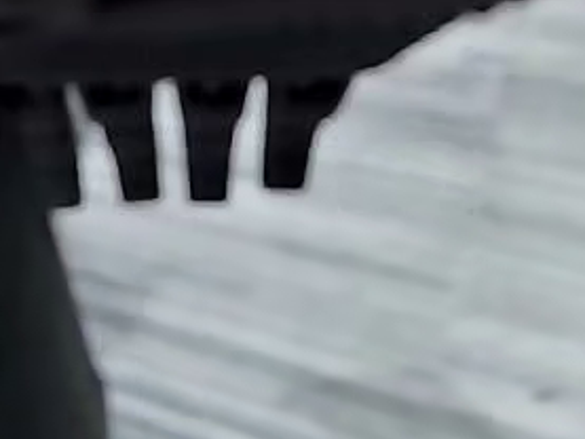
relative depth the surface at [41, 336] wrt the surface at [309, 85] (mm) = -45
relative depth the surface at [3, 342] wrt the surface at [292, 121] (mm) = -61
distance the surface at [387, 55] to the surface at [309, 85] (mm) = 39
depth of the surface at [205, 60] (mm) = 64
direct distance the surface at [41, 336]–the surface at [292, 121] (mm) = 69
